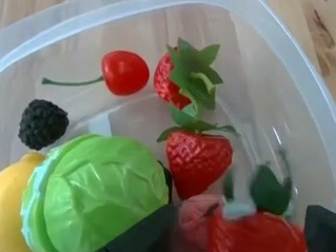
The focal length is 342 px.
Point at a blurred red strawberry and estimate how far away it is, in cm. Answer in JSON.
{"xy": [253, 250], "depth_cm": 12.6}
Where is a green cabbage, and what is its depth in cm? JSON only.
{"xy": [94, 198], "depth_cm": 11.5}
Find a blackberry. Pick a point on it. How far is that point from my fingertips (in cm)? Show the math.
Where the fingertips would meet: at (248, 222), depth ≈ 11.0 cm
Blackberry: at (41, 124), depth ≈ 17.6 cm
Forward = object depth − fingertip depth = 17.6 − 11.0 = 6.6 cm
Right of the fingertips ≈ -10.1 cm
Down from the fingertips ≈ -3.9 cm
Distance = √(forward² + right² + down²) = √(6.6² + (-10.1)² + (-3.9)²) = 12.7 cm
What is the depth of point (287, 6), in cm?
21.6
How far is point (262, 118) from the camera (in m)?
0.19
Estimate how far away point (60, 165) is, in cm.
12.2
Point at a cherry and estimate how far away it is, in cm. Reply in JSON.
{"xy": [126, 71], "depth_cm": 18.2}
